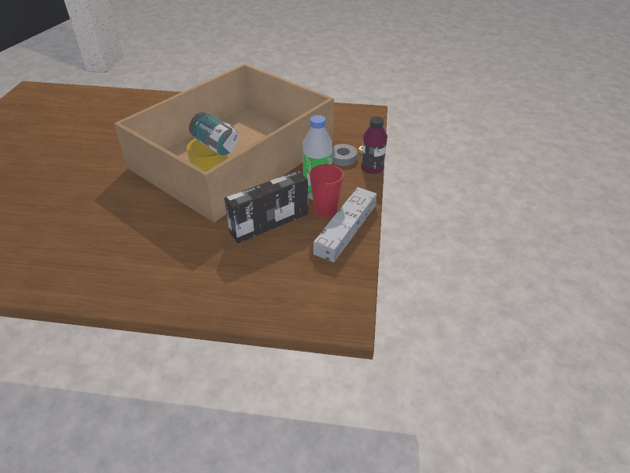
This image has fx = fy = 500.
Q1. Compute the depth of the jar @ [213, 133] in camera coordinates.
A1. approx. 108.2 cm

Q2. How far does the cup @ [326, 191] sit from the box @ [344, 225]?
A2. approx. 7.7 cm

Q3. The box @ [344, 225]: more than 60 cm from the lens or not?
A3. yep

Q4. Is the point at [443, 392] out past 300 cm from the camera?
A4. nope

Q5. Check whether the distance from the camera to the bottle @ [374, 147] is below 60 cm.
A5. nope

